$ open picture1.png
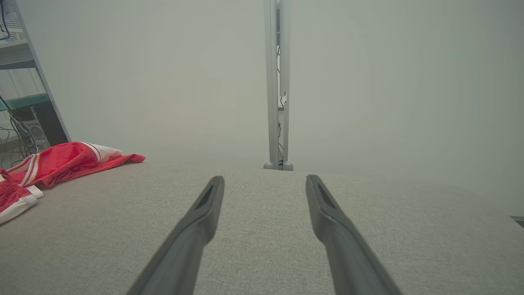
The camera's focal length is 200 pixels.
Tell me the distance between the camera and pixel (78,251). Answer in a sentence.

Its depth is about 25.1 centimetres.

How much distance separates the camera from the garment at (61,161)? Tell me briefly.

44.0 centimetres, roughly.

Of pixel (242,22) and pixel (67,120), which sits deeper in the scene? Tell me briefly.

Looks like pixel (67,120).

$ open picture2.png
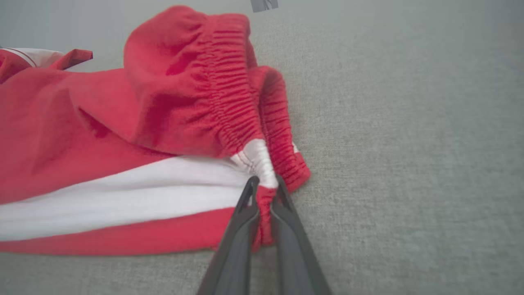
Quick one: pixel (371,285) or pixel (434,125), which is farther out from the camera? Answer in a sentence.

The farther one is pixel (434,125).

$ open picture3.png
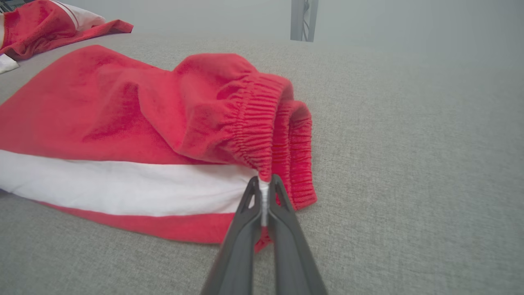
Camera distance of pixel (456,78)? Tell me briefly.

Looks like 23.5 centimetres.

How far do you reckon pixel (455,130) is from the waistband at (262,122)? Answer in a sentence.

That's roughly 18.6 centimetres.

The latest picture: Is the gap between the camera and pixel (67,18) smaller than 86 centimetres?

Yep.

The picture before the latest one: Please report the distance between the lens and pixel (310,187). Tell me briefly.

Roughly 9.4 centimetres.

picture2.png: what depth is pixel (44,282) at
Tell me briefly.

About 10.0 centimetres.

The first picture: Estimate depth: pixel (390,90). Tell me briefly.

60.2 centimetres from the camera.

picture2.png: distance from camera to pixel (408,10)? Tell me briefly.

17.4 centimetres from the camera.

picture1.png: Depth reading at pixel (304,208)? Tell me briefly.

Somewhere near 31.4 centimetres.

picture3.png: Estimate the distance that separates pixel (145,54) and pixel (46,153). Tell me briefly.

Approximately 21.8 centimetres.

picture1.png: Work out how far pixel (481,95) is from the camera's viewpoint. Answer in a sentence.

It's roughly 54.4 centimetres from the lens.

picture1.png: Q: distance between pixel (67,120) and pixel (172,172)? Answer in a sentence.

It's about 82.8 centimetres.

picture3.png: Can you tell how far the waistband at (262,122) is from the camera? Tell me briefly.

9.3 centimetres, roughly.

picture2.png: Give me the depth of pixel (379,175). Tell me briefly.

8.9 centimetres.

